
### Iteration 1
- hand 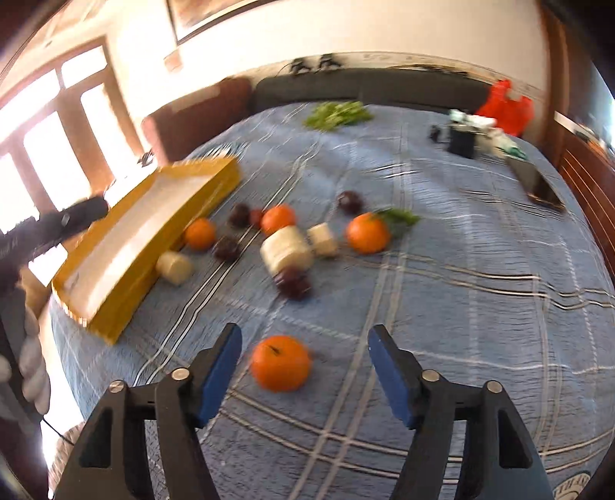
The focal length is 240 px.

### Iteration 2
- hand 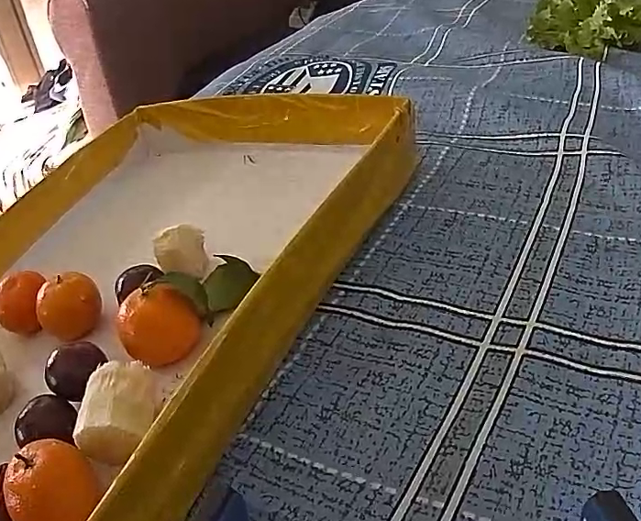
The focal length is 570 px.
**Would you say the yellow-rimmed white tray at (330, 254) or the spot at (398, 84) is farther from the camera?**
the spot at (398, 84)

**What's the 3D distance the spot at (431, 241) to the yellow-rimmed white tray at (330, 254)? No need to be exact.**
approx. 0.06 meters

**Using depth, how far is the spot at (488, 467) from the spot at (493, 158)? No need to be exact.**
approx. 0.21 meters

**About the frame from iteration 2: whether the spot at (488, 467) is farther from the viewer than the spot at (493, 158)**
no

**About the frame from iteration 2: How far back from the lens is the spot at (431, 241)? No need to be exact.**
approx. 0.27 meters

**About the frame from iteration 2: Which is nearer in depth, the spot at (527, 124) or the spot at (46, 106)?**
the spot at (527, 124)

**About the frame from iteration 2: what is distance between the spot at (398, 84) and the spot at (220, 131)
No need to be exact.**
approx. 0.14 meters

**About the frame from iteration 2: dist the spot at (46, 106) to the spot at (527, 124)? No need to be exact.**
approx. 2.42 meters

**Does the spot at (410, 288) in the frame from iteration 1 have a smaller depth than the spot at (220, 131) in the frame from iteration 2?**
yes

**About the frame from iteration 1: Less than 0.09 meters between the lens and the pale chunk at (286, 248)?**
no

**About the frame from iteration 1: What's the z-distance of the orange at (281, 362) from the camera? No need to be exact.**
approx. 0.12 meters

